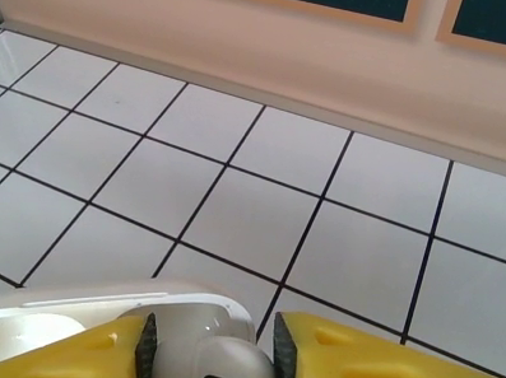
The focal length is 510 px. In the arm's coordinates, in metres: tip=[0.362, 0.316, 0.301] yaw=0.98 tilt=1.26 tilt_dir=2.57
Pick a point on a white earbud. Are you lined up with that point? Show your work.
White earbud: pixel (227, 377)
Going straight down, the gripper lands at: (214, 342)
Error right in the picture ≈ 0.002 m
Error up in the picture ≈ -0.008 m
Picture right, in the arm's axes = (cos(yaw), sin(yaw)) = (cos(0.98), sin(0.98)) = (0.557, 0.830)
Picture up, in the arm's axes = (-sin(yaw), cos(yaw)) = (-0.830, 0.557)
Move = error right × picture right + error up × picture up = 0.002 × (0.557, 0.830) + (-0.008) × (-0.830, 0.557) = (0.008, -0.003) m
Goal = tip + move = (0.362, 0.316) + (0.008, -0.003) = (0.370, 0.313) m
Length of the move = √(0.008² + (-0.003)²) = 0.009 m
Lined up (within 0.02 m)? 0.009 < 0.02, so yes
